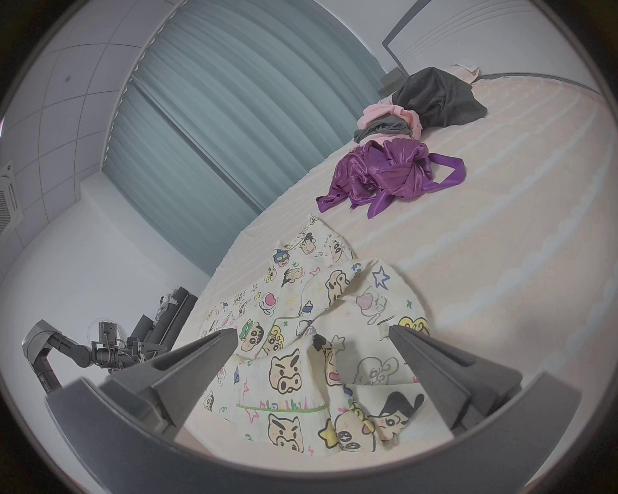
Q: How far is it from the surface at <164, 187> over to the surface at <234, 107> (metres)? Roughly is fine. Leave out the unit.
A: 1.3
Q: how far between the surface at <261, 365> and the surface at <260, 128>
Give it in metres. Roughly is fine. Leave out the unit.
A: 1.7
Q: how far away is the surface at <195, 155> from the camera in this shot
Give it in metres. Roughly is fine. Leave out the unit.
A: 1.4
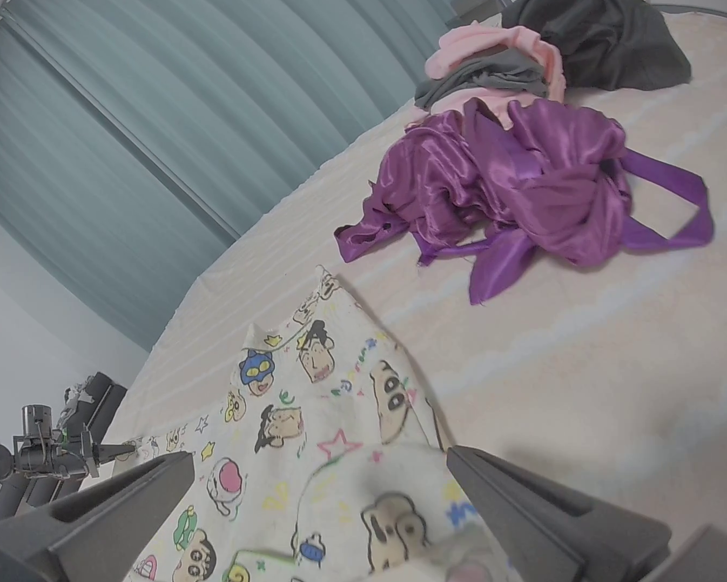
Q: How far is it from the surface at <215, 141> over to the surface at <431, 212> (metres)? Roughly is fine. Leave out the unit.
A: 1.5
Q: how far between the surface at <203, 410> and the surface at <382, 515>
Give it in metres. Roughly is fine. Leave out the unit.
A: 0.3
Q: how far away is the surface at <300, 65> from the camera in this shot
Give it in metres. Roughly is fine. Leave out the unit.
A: 1.1
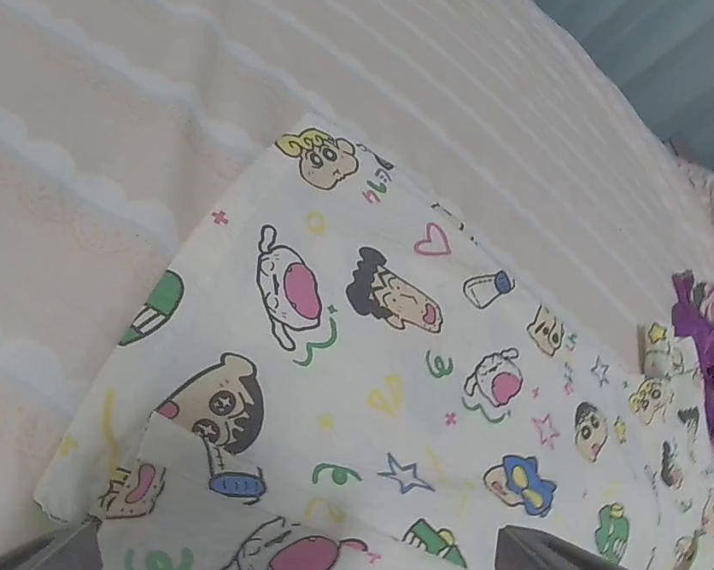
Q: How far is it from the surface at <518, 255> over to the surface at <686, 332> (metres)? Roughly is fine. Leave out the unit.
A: 0.4
